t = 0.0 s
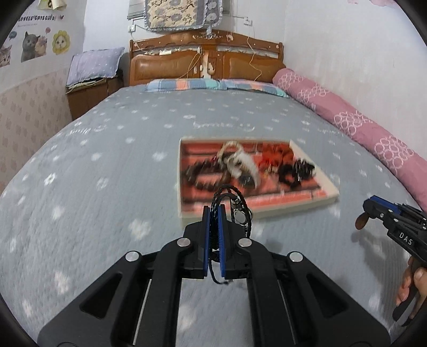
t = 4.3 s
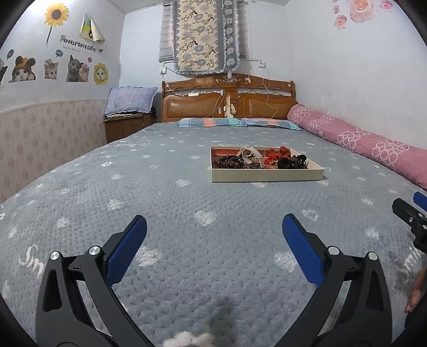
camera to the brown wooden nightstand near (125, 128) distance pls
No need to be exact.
175 cm or so.

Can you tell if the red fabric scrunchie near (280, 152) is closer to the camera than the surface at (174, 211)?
no

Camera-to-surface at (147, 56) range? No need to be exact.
Around 181 cm.

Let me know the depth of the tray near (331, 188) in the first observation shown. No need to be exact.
About 31 cm.

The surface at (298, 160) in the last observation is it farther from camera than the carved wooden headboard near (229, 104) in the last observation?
no

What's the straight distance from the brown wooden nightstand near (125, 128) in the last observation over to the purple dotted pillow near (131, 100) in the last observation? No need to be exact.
The distance is about 35 cm.

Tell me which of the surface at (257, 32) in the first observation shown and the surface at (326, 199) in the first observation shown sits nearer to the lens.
The surface at (326, 199) in the first observation shown is nearer.

